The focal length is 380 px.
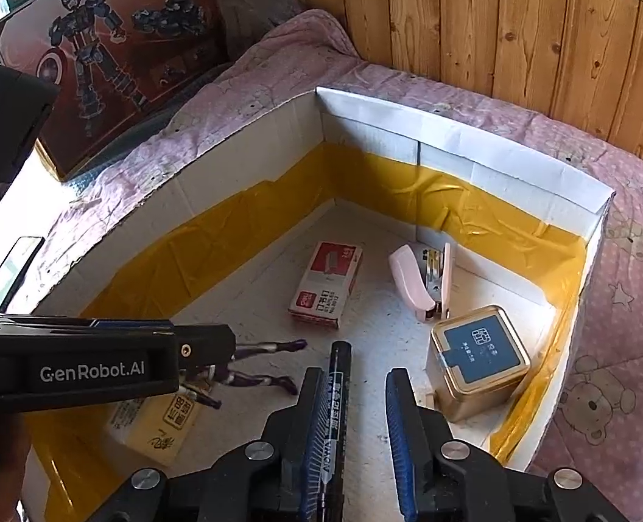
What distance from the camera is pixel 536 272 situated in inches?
9.18

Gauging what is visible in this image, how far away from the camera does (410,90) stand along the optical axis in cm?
50.2

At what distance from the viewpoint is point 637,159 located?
0.334 meters

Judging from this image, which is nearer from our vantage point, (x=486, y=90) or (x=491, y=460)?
(x=491, y=460)

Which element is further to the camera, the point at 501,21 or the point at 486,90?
the point at 486,90

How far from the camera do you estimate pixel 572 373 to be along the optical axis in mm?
210

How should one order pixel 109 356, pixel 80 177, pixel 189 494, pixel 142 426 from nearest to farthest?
pixel 189 494
pixel 109 356
pixel 142 426
pixel 80 177

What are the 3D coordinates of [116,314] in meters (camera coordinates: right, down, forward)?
(-0.134, 0.033, 0.216)

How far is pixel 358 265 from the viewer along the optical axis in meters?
0.295

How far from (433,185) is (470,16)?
0.352m

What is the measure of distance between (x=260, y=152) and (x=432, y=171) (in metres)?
0.120

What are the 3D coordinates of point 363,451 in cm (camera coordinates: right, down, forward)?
(2.4, 11.6, 20.7)

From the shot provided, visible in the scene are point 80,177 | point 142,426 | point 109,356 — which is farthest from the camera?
point 80,177

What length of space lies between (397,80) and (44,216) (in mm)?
595

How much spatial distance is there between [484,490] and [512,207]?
197mm

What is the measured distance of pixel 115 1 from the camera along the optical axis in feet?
1.514

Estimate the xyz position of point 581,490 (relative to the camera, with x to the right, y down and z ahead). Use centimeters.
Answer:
(5.3, 4.7, 5.2)

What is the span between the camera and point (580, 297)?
0.123 metres

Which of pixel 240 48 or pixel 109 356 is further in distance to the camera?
pixel 240 48

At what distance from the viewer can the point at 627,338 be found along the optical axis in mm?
213

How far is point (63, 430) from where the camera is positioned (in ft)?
0.606

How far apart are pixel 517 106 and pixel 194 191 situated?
46.1 centimetres

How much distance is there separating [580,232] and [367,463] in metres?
0.193
